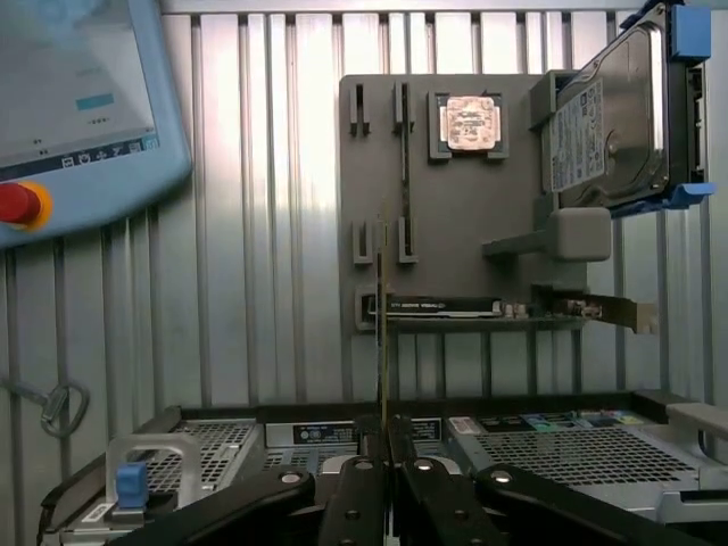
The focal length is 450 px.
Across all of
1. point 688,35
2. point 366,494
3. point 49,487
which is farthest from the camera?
point 49,487

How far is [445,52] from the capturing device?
382 mm

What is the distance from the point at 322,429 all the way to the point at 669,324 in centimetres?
31.4

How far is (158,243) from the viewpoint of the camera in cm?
37.4

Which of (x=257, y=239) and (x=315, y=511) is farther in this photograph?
(x=257, y=239)

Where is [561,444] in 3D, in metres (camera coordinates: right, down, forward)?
(0.135, 0.112, 0.302)

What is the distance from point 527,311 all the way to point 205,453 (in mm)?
240

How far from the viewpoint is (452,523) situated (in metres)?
0.079

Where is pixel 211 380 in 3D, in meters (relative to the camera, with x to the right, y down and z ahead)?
(-0.127, 0.085, 0.374)

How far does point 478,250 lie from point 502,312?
0.254 ft

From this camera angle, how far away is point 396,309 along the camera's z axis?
30.1 centimetres

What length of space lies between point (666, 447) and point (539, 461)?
0.090 m

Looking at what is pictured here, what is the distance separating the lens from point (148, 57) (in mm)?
341

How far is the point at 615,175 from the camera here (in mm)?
270

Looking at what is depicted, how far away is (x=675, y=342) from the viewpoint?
39.0cm

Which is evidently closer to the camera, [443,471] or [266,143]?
[443,471]

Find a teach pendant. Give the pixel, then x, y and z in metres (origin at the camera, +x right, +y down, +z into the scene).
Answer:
(68, 102), at (-0.226, -0.135, 0.341)

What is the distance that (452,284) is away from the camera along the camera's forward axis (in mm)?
372

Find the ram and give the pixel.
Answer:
[383, 330]
